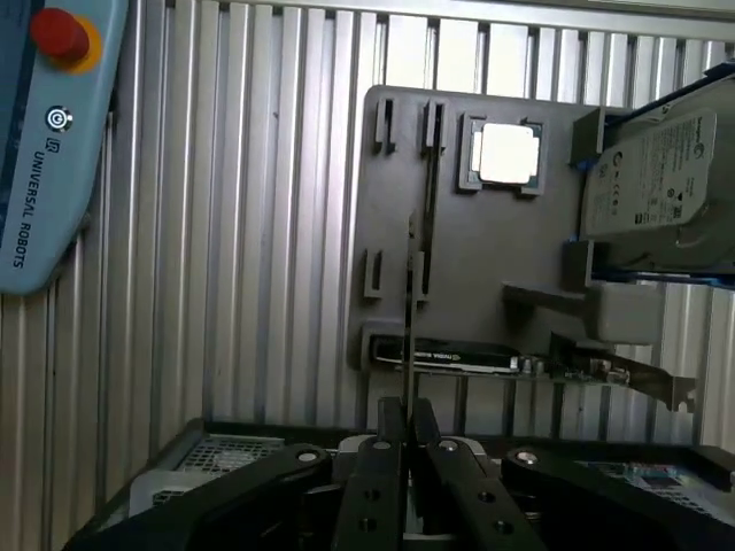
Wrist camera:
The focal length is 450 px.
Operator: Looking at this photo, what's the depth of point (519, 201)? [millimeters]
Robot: 347mm.
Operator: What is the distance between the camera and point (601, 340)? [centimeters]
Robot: 21.5cm.
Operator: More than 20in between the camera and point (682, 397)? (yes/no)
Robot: No.
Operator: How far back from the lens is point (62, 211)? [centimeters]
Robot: 30.2cm.
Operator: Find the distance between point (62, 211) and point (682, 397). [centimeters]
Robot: 39.2cm.
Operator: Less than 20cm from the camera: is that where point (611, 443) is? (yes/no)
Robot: No.
